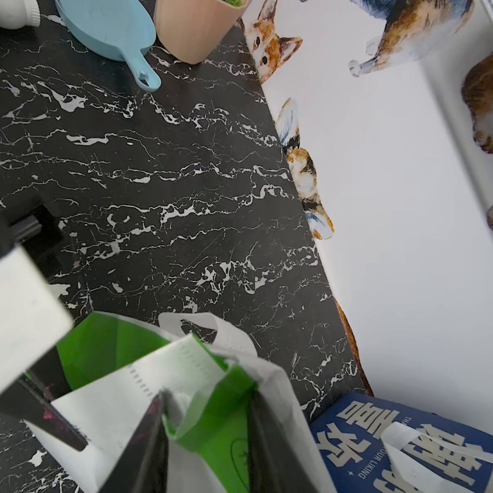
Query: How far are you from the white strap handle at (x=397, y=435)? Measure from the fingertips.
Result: Close to 37.8 centimeters.
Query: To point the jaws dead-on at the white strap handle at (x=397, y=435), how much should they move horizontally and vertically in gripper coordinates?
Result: Move 23.3 centimeters to the right and 25.7 centimeters down.
